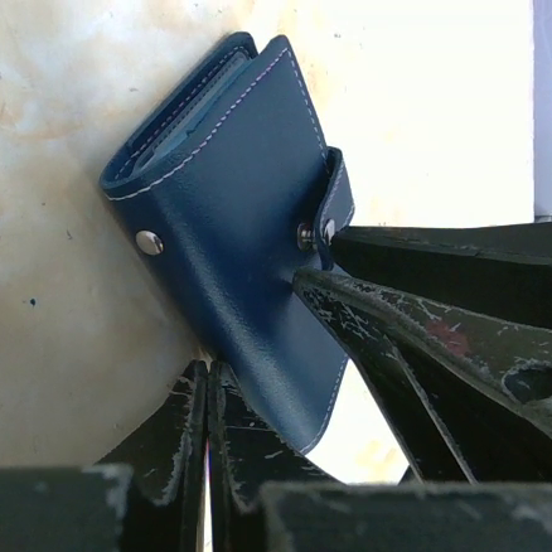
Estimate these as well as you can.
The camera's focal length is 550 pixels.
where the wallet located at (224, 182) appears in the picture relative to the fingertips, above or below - Above.
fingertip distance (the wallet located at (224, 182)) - 5.2 cm.
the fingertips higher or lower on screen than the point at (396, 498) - Higher.
